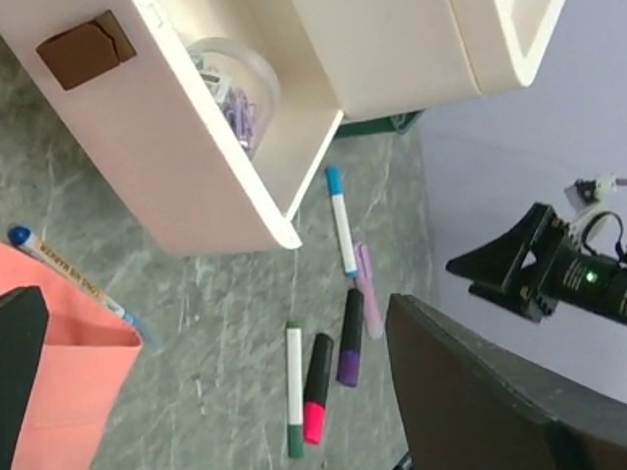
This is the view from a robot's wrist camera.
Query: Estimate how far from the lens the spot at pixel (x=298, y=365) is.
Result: about 59.0 cm
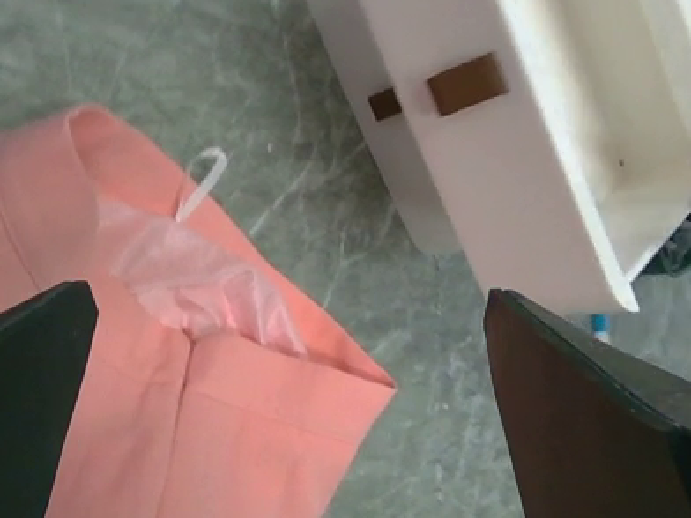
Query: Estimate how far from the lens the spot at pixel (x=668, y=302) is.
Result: about 90.6 cm
